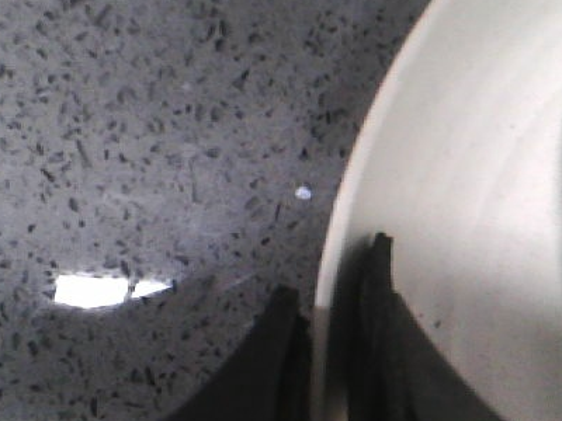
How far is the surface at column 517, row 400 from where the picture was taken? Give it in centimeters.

About 14.7 cm.

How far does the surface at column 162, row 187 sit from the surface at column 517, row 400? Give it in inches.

About 3.5 in.

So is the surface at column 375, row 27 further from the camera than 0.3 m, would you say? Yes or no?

No.

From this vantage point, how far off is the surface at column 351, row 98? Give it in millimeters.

About 140 mm.

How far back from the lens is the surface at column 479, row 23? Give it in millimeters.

About 132 mm.

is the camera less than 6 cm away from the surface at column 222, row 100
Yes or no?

No.

